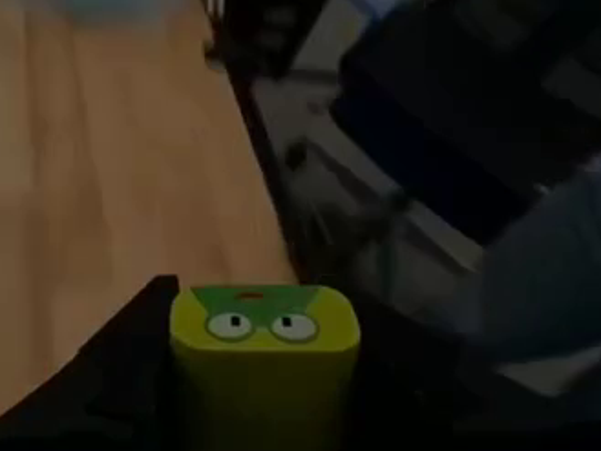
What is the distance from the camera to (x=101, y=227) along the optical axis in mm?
433

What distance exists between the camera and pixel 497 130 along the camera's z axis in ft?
3.847

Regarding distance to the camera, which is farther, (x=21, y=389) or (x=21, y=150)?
(x=21, y=150)

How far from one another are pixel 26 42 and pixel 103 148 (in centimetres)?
13.5

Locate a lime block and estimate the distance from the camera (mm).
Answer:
(265, 395), 78 mm

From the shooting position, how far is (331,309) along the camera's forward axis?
8.9 centimetres

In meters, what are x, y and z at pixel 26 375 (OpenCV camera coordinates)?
(-0.172, 0.095, 0.352)

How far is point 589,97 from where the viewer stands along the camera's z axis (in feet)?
4.296

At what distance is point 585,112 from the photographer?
1.331 m

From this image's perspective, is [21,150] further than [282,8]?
No

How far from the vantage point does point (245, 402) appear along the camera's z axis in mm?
78

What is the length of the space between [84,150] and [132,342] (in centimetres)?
42.7

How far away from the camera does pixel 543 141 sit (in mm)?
1211

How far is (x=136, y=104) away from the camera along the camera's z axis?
1.690ft

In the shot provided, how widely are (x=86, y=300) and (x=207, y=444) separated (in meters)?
0.346

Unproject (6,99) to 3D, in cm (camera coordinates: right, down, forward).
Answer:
(-24.5, -10.5, 45.6)

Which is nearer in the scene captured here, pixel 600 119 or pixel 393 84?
pixel 393 84

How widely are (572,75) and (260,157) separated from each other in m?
0.987
